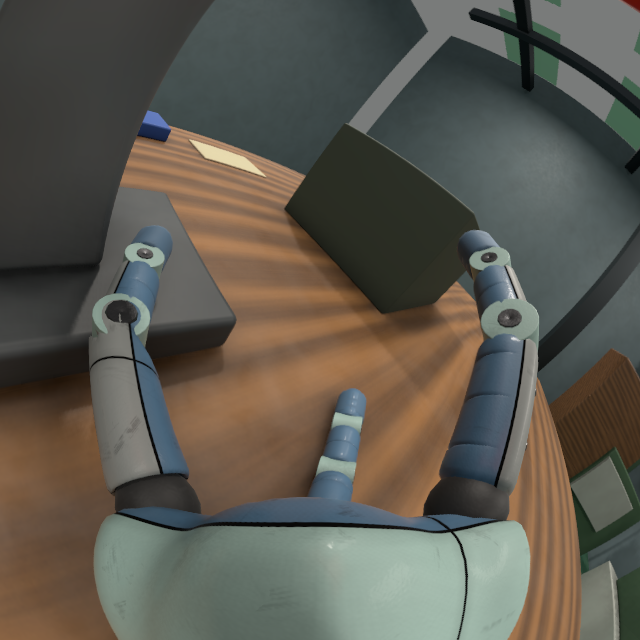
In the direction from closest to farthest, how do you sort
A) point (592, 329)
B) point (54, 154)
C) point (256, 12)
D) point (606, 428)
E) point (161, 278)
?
point (54, 154)
point (161, 278)
point (606, 428)
point (256, 12)
point (592, 329)

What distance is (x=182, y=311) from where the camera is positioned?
0.12 metres

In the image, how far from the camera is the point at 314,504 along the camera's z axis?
29 mm

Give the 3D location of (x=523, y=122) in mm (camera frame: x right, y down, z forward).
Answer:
(3855, -3741, 3478)

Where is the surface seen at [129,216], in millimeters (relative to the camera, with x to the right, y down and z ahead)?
(-118, -64, 141)

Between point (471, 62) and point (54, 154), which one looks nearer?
point (54, 154)

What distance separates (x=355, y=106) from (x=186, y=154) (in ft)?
23.29

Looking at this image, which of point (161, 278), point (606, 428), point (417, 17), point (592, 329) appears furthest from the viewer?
point (417, 17)

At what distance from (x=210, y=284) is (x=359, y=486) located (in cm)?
13.9

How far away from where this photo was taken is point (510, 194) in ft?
13.03

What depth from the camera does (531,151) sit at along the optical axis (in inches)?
139.53

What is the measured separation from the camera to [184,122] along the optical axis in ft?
12.01

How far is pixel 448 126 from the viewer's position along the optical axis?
4382 millimetres

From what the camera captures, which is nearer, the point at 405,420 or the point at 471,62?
the point at 405,420

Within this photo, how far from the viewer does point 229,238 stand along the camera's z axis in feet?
0.81

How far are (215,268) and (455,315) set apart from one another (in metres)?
0.59

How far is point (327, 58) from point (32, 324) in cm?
651.0

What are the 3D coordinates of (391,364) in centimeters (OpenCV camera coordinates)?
(6.7, 4.2, 26.1)

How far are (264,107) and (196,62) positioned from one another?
1.71m

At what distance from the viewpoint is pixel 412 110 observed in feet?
15.53

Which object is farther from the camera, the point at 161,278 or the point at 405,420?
the point at 405,420

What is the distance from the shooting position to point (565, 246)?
3.51 m

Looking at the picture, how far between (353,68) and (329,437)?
23.049ft
